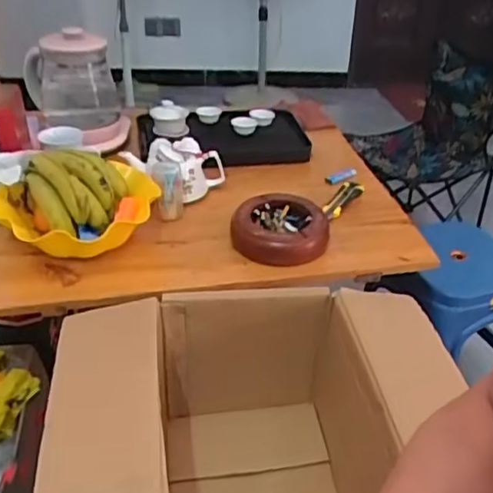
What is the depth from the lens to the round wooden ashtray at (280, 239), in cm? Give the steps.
Opposite edges: (230, 229), (329, 229)
Actual size parallel to the image plane ~ 17.4 cm
Size in pixels = 329 - 230 = 99 px
Focal length ~ 600 px
Depth = focal length * actual size / size in pixels = 600 * 17.4 / 99 = 105.5 cm
